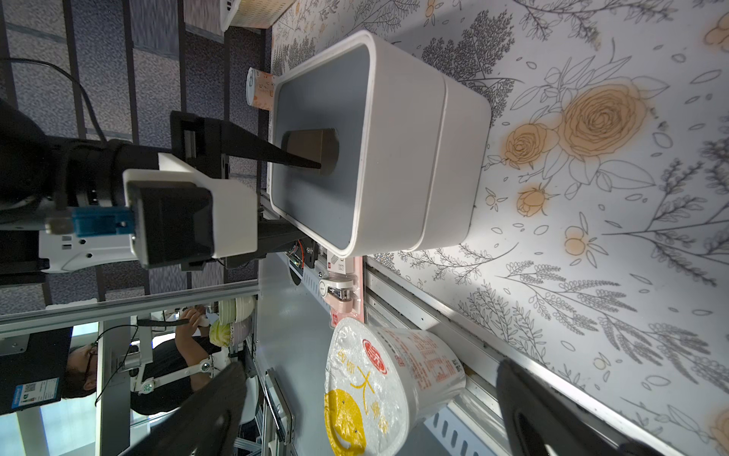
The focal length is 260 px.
Operator: How far is the grey lid @ [316, 98] from me, looking through this camera? Round it.
Robot: ~19 centimeters
Operator: Camera-to-surface at [617, 155] range? Round it.
Robot: ~15 centimeters
Operator: Using depth, how far is the surface at [571, 317] from the grey lid @ [316, 98]? Round it.
Robot: ~22 centimeters
Operator: Give me the depth of the surface at [127, 84]. Round it.
Robot: ~55 centimeters
Operator: If I drew a straight line from the surface at [292, 228] to the surface at [532, 105], how long would it be? Round it.
Robot: ~20 centimeters
Operator: The surface at [357, 184] is less than 10 centimeters from camera, true?
Robot: nope
Operator: Tell me which of the surface at [292, 228] and the surface at [571, 317] sits nearer to the lens.
Robot: the surface at [571, 317]
Operator: How far does the surface at [532, 105] lie from the point of view of this shot? Round it.
Robot: ~18 centimeters
